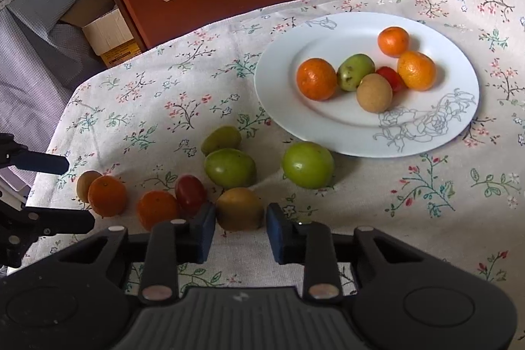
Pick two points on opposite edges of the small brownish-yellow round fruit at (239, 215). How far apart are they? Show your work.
True size ≈ 2.6 cm
Edge pixels: (238, 188), (241, 231)
Size in the image = √((241 − 238)² + (231 − 188)²) = 43 px
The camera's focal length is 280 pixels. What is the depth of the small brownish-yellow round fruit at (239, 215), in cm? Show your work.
Distance = focal length × true size / size in the image = 280 × 2.6 / 43 = 16.9 cm
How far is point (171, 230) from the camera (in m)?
0.09
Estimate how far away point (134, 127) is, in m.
0.28
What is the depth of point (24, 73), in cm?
41.1
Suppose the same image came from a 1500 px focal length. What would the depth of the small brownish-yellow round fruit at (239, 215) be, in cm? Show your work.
Distance = focal length × true size / size in the image = 1500 × 2.6 / 43 = 90.7 cm
